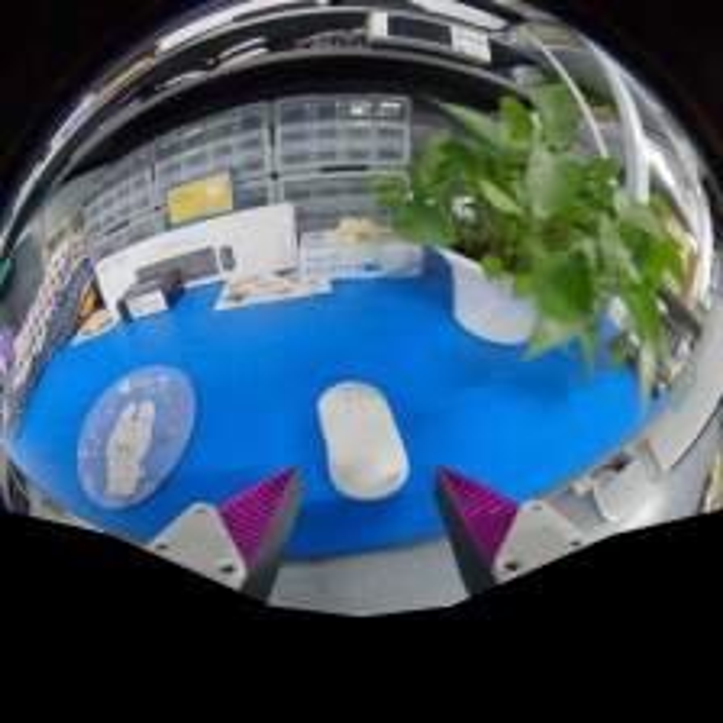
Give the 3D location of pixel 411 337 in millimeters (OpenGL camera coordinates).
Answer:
(63, 30, -358)

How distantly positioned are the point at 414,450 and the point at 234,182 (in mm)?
536

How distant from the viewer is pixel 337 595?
0.685m

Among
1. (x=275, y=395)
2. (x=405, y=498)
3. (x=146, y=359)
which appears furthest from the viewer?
(x=146, y=359)

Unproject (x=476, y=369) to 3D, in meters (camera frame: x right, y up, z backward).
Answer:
(0.132, -0.010, -0.310)

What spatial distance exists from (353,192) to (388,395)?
0.452 meters

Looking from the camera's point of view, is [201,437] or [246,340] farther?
[246,340]

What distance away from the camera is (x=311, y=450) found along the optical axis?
23.6cm

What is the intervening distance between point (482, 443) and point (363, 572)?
83.4 centimetres

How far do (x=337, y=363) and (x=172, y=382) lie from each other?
0.212 meters

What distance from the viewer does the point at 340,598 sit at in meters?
0.674

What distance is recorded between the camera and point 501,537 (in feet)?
0.246

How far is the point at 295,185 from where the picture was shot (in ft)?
1.583

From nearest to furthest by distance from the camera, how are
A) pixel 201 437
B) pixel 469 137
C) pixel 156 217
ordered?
1. pixel 201 437
2. pixel 156 217
3. pixel 469 137

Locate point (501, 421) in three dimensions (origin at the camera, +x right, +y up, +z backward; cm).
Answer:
(13.8, -6.0, -25.1)

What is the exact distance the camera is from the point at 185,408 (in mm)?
265

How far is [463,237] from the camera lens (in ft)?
1.138

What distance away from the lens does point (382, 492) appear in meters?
0.191

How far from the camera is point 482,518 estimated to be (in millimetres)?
92

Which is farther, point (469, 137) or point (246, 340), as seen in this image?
point (469, 137)

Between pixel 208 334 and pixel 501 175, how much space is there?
42.9 centimetres

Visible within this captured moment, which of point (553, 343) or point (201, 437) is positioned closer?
point (553, 343)

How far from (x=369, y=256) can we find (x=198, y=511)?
0.455m
